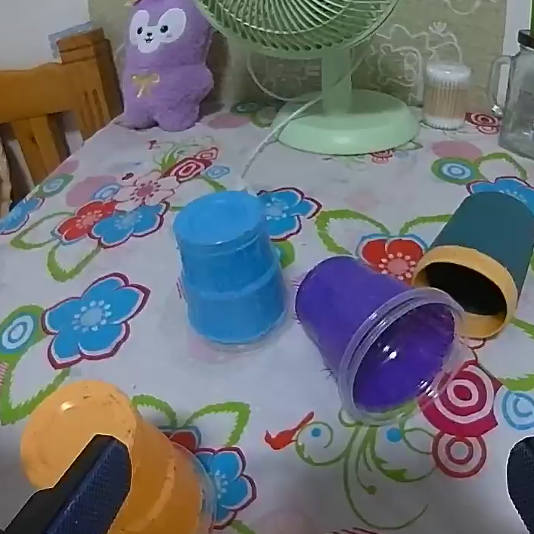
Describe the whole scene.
A table covered with a colorful floral cloth holds several cups, some upside down and some lying on their sides. A pale green fan, a purple plush toy and a small container of cotton swabs stand toward the back. Dark gripper fingers show at the bottom left and right edges, and a wooden chair is at the upper left.
What would a ruler say the blue cup at (x=228, y=268) is, lengthwise? No need to be exact.
Approximately 0.09 metres
Tell me how wide the blue cup at (x=228, y=268) is. No need to be exact.
Approximately 0.06 metres
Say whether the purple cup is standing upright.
No, it's on its side.
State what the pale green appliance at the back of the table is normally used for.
Blowing air to cool people
Estimate the distance from the camera to the blue cup at (x=228, y=268). No need to be exact.
Approximately 0.25 metres
